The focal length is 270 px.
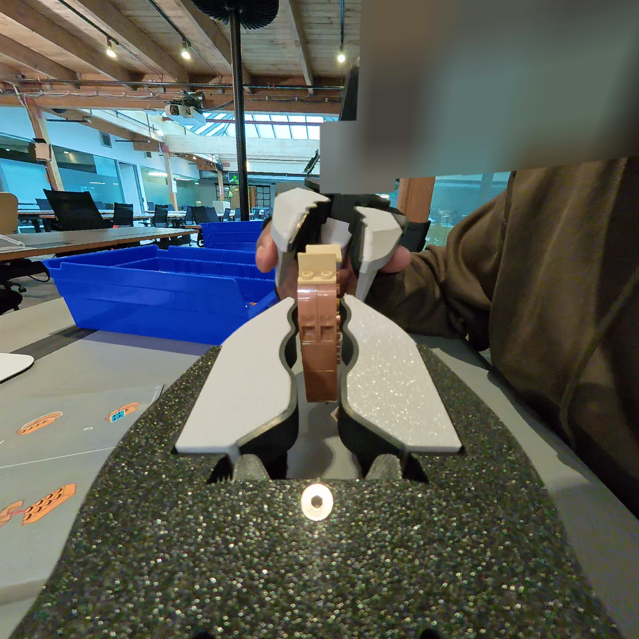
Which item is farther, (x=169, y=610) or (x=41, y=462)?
(x=41, y=462)

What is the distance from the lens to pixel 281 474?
0.199m

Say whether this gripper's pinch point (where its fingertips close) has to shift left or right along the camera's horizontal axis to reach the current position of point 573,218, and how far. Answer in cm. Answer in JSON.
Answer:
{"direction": "right", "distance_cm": 22.0}

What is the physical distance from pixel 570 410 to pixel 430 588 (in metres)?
0.274

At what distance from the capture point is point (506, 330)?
0.301 metres

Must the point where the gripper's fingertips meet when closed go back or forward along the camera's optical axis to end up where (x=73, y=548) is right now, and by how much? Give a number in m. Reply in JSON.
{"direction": "back", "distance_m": 0.097}

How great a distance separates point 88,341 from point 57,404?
0.491 feet

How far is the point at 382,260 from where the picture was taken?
137mm

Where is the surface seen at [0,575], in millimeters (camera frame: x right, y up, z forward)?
(-148, -119, 125)

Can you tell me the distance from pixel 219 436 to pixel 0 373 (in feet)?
1.282

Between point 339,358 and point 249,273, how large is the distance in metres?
0.452

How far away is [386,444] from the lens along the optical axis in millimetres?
65

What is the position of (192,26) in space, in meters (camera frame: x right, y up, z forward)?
(-1.735, 3.989, 3.654)

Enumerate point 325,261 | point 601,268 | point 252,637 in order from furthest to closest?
point 601,268
point 325,261
point 252,637

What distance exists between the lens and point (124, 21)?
11.855 ft

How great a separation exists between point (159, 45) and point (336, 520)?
6.519m

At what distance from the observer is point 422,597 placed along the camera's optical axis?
1.55 inches

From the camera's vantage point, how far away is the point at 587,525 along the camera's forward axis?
0.175m

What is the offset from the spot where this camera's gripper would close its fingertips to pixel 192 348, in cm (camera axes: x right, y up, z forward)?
(-17.3, -4.9, 22.3)

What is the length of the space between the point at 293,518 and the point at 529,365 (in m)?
0.312

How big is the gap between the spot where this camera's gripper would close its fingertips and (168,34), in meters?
6.040

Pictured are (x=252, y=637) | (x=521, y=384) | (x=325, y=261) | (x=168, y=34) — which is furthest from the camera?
(x=168, y=34)

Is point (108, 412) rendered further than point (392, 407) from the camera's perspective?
Yes

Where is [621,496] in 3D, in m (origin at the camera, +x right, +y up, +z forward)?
(0.221, -0.129, 0.196)

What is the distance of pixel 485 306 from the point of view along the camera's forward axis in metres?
0.327

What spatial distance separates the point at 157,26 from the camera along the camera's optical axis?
3785 millimetres

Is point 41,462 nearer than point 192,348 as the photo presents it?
Yes
